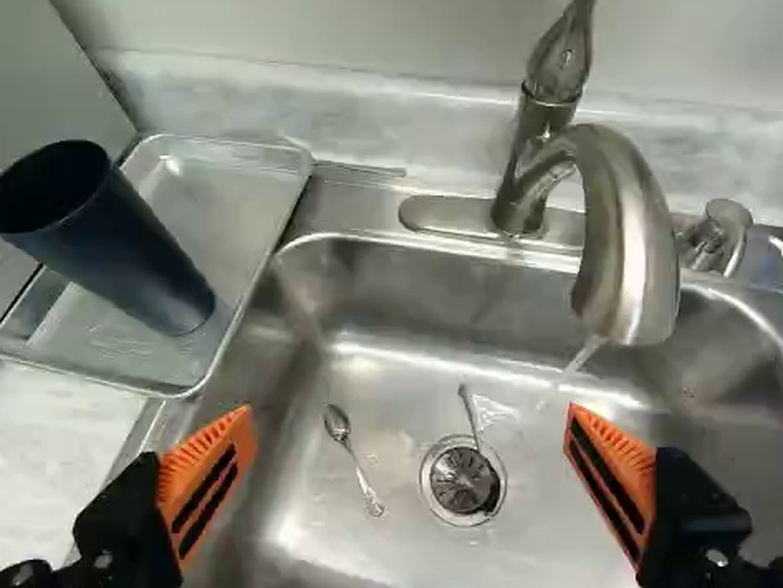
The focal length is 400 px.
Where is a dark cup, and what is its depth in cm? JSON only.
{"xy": [108, 236], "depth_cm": 27.6}
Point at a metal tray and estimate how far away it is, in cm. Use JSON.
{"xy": [245, 249], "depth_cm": 44.7}
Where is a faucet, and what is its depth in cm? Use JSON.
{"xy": [623, 236], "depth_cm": 19.5}
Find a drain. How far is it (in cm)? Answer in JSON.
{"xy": [461, 482], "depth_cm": 52.6}
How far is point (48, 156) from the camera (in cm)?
28.5
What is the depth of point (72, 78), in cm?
40.1
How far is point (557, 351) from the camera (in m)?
0.550
